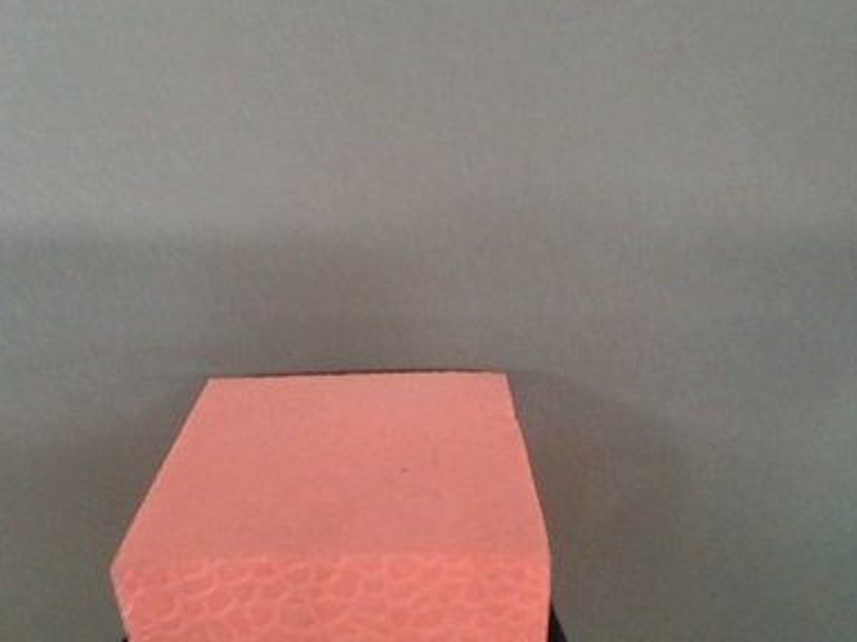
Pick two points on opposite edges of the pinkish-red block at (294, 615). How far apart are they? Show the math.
Real span ≈ 6.1 cm
Opposite edges: (124, 615), (547, 615)
Apparent span = 547 - 124 = 423 px
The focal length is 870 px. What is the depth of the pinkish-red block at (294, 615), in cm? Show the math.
Distance from the camera = focal length · real span / apparent span = 870 · 6.1 / 423 = 12.5 cm
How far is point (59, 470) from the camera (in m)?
0.20
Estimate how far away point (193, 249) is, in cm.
17.8
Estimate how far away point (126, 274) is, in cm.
18.0
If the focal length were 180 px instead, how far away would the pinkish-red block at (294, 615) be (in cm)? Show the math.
Distance from the camera = focal length · real span / apparent span = 180 · 6.1 / 423 = 2.6 cm
